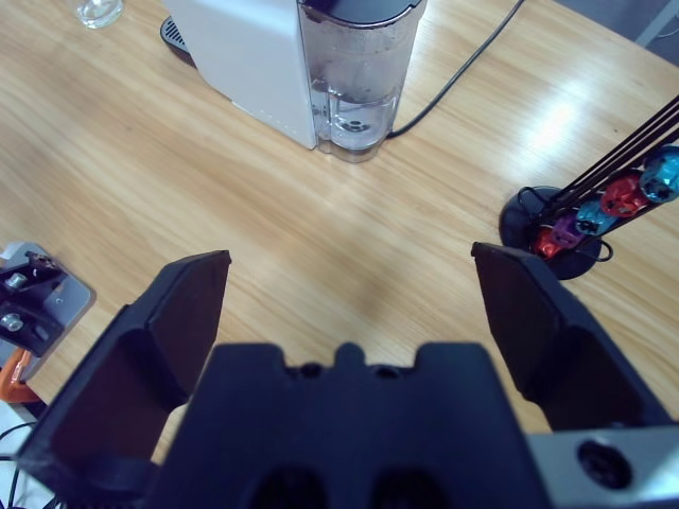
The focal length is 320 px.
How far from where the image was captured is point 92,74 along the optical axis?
16.09 inches

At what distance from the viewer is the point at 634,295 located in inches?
13.28

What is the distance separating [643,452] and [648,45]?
6.212 ft

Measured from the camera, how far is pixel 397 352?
316 mm

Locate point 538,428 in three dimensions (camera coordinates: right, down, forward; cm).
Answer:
(17.4, 14.7, 28.7)

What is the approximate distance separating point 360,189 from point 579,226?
0.710ft

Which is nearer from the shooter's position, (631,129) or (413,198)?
(413,198)

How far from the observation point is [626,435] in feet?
0.153

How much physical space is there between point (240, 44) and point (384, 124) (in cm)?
15.7

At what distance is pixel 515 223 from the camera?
1.147ft

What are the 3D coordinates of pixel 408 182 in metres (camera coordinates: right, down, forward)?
(0.071, -0.102, 0.371)

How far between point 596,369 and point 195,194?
15.31 inches

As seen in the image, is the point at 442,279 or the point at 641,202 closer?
the point at 641,202

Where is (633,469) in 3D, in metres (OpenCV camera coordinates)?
(0.040, 0.028, 0.043)

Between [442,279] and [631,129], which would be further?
[631,129]

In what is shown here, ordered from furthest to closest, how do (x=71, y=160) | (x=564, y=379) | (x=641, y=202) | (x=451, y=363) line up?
(x=71, y=160)
(x=641, y=202)
(x=564, y=379)
(x=451, y=363)

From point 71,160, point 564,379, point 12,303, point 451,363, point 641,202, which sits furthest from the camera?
point 71,160

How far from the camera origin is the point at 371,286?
1.100 ft

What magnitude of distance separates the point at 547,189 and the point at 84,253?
20.61 inches

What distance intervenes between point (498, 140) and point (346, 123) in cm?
20.0

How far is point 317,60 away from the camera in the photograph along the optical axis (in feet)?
0.845

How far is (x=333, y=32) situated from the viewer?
22.5 centimetres

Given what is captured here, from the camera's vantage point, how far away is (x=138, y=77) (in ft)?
1.338
